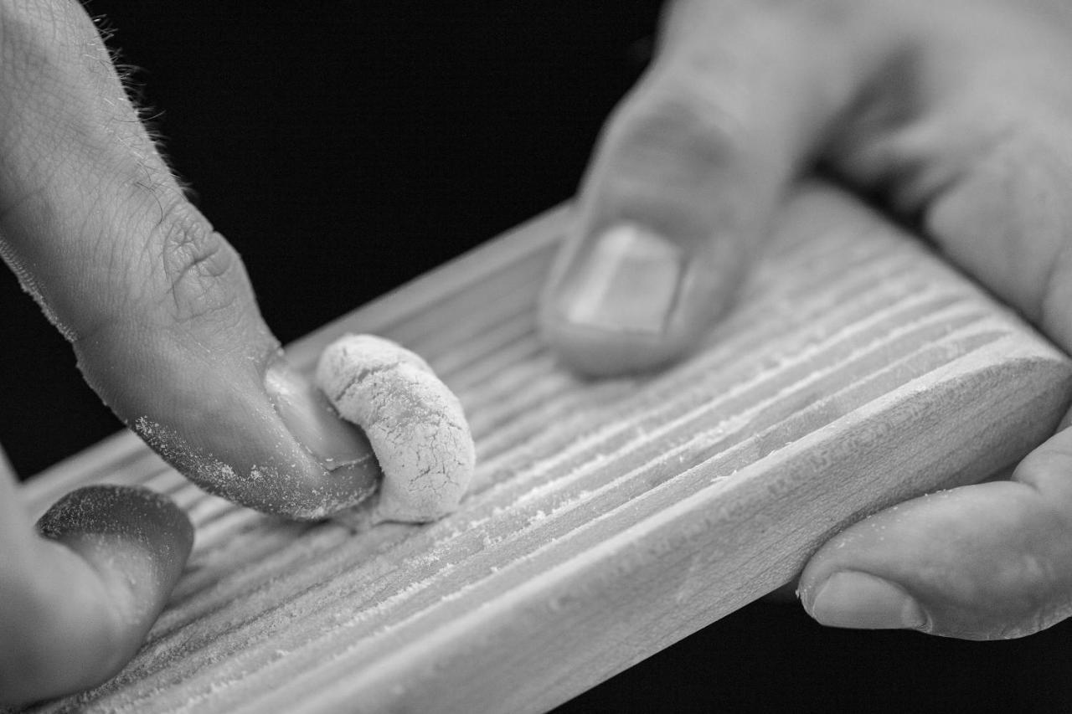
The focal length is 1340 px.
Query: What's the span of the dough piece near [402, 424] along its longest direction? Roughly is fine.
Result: Approximately 1 in.
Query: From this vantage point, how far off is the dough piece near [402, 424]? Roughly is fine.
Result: Approximately 6 in.
